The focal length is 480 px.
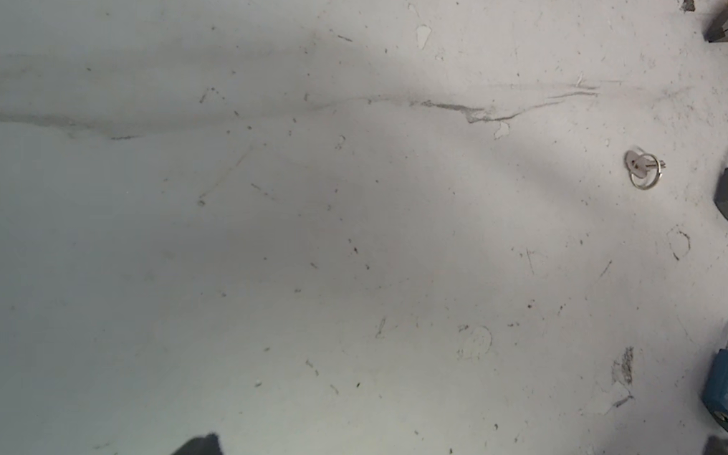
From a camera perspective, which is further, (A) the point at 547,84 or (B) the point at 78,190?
(A) the point at 547,84

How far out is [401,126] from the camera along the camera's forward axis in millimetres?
203

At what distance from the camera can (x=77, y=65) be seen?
0.537 feet

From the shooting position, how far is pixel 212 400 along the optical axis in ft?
0.566

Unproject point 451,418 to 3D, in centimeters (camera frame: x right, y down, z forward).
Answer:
(3.8, 7.4, 20.4)

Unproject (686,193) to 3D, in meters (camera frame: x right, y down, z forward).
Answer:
(0.210, -0.020, 0.278)

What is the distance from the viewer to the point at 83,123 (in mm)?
164

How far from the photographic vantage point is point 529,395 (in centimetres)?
22.0

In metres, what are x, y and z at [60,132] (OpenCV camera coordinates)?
(-0.085, -0.027, 0.162)

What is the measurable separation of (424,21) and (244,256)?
0.120 metres

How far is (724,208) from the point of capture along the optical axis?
28.7cm

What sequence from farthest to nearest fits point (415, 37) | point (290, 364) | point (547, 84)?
point (547, 84)
point (415, 37)
point (290, 364)

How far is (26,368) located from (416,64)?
0.159 m

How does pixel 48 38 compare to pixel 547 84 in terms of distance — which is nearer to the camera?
pixel 48 38

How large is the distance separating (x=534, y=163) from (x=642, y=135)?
93 mm

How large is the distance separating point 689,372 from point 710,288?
0.183 ft

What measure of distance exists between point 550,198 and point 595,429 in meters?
0.113

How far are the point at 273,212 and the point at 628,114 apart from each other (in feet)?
0.695

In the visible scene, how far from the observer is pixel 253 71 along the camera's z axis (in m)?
0.182

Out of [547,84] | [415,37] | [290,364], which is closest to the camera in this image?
[290,364]

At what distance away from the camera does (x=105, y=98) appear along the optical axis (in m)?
0.166

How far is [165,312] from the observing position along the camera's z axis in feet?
0.555
